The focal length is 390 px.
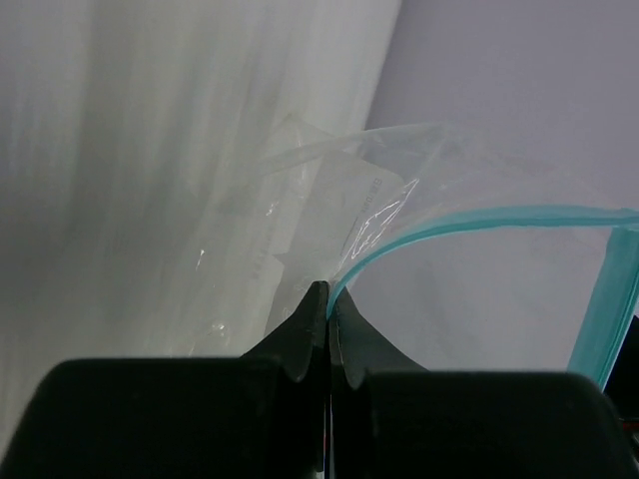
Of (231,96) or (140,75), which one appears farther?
(231,96)

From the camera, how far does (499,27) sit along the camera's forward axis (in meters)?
0.589

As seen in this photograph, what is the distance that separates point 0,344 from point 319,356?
6.6 centimetres

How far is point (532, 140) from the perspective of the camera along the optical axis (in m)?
0.611

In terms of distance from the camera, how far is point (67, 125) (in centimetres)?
7.9

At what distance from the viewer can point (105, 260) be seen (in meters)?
0.104

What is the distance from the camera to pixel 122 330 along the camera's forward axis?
0.123m

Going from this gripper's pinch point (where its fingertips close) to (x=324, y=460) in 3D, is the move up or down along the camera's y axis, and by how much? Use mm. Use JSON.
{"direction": "down", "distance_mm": 32}

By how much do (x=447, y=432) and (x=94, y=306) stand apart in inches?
4.14

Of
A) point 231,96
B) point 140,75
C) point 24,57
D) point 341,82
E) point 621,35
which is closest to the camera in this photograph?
point 24,57

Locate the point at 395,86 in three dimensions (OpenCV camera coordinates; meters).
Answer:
(0.115, -0.248, 0.627)

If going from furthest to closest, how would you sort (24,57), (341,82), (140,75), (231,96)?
(341,82) > (231,96) > (140,75) > (24,57)

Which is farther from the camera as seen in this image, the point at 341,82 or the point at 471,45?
the point at 471,45

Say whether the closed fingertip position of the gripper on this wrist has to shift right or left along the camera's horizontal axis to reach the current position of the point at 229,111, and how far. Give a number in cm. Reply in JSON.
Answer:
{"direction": "left", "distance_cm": 3.7}

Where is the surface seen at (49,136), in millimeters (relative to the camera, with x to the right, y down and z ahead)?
(-54, -21, 76)

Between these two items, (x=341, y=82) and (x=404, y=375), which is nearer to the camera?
(x=404, y=375)

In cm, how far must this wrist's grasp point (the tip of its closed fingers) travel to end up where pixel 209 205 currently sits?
5.9

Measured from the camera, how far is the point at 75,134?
0.082 m

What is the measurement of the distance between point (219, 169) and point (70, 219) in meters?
0.073

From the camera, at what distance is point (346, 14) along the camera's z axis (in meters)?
0.278

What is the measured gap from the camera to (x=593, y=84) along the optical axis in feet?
1.912

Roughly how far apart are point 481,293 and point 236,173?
0.537m

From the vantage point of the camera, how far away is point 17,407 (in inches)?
3.55

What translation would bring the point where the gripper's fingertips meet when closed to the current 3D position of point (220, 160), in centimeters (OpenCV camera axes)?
(-4.2, -5.1, 0.4)

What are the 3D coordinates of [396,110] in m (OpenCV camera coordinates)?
(0.118, -0.212, 0.634)

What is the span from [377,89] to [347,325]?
1.969ft

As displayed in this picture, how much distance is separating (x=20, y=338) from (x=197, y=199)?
0.073 m
